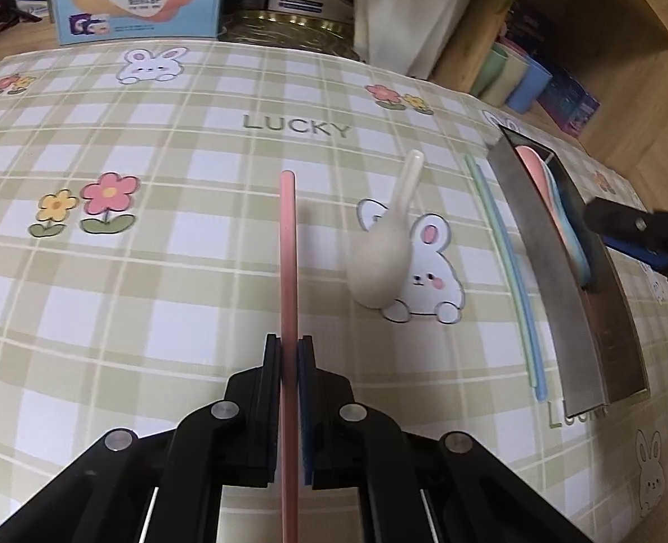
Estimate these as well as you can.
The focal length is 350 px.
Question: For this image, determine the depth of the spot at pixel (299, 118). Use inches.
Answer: Close to 11.0 in.

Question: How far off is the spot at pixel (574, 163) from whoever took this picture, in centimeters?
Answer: Somewhere near 45.3 cm.

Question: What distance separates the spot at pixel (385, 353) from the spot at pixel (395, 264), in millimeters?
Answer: I get 55 mm.

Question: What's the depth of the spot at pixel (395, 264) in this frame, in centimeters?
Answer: Approximately 20.9 cm.

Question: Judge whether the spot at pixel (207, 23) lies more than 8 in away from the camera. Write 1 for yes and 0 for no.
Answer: 1

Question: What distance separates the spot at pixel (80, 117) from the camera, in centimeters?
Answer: That's 21.6 cm.

